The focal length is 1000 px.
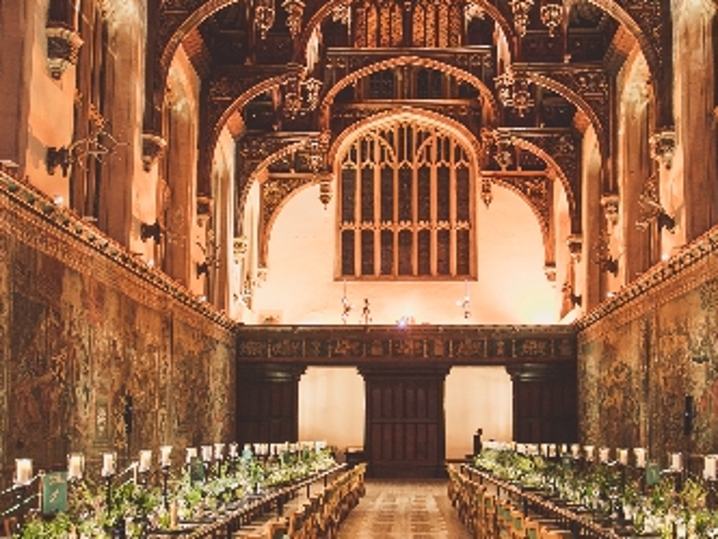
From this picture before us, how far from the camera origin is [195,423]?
23508mm

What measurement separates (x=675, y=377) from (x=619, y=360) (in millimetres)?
4848

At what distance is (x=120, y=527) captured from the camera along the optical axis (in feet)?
24.7

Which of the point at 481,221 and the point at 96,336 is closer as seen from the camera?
the point at 96,336

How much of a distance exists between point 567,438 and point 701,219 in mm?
12853

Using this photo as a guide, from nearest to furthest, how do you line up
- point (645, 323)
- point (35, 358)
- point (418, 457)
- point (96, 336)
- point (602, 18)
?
point (35, 358), point (96, 336), point (645, 323), point (602, 18), point (418, 457)

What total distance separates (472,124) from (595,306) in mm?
7492

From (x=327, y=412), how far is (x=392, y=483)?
6.49 metres

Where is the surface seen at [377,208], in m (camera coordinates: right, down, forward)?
(0.63, -2.01, 33.68)

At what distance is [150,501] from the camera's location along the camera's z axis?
876cm

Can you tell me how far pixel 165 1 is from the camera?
795 inches

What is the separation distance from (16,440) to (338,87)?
16.5m

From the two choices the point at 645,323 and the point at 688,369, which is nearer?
the point at 688,369

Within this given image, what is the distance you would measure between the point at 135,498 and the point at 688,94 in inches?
528

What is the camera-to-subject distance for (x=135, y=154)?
19636 millimetres

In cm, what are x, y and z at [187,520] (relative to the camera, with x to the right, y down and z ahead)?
(-161, 236, 931)

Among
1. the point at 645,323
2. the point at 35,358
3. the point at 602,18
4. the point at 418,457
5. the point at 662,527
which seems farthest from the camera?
the point at 418,457

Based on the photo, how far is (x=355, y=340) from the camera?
2898 centimetres

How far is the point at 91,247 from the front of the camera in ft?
52.3

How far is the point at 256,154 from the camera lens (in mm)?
29702

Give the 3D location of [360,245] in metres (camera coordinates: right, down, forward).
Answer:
(0.05, -0.78, 33.53)

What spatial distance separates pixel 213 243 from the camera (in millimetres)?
26637

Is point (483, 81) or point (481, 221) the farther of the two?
point (481, 221)
